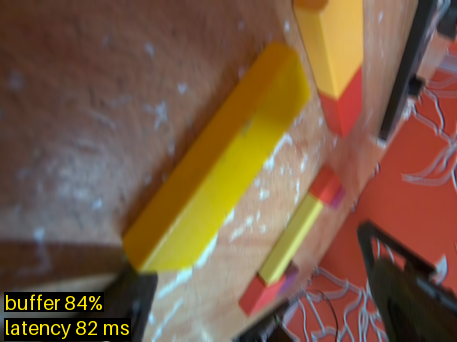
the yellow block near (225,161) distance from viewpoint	0.082 m.
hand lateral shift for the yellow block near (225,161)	0.013 m to the left.
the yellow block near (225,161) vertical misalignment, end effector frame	0.045 m up.
